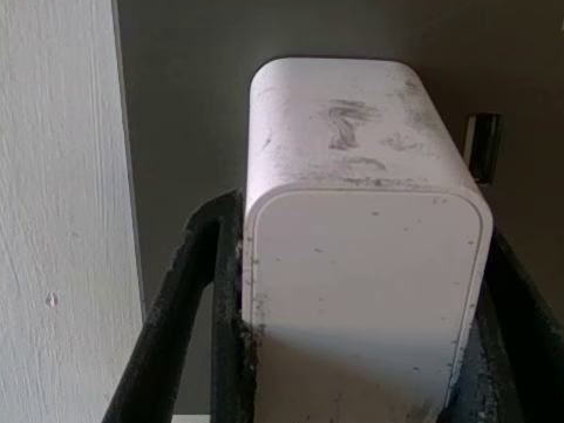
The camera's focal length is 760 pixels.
Prompt: Depth of the spot at pixel 373,240 from the viewer? Report lengths in millimetres.
Response: 89

Prompt: Quick sanity check: the spot at pixel 21,56 more than 79 millimeters out from the camera? Reply YES or NO.
Response: YES.

Prompt: how far between the spot at pixel 272,161 and the spot at pixel 294,288
Report lengths in millimetres.
Response: 16

Prompt: From this vantage point, how far off is the spot at pixel 127,408? Report lengths in millimetres.
Response: 83

Prompt: depth of the spot at pixel 503,363
Report lengths in millimetres.
Response: 87

